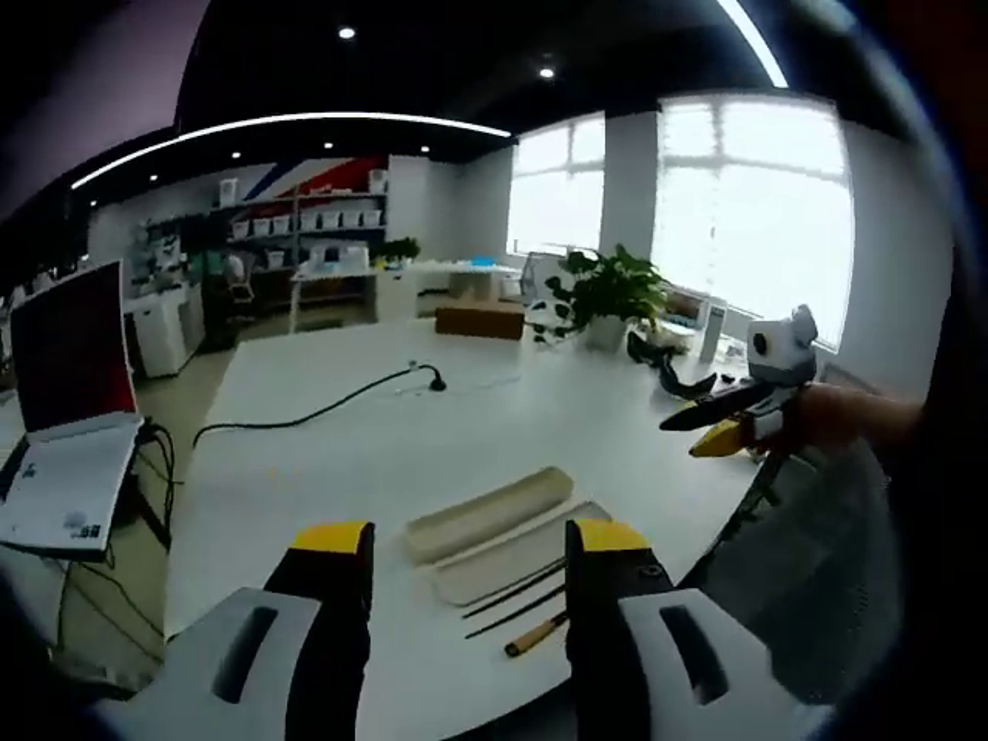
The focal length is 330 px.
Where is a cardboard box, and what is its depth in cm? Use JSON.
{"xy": [496, 320], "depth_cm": 109.3}
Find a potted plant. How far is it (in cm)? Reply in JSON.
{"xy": [615, 292], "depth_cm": 97.4}
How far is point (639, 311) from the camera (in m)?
0.971
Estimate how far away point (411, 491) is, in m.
0.433
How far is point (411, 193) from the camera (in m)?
5.352
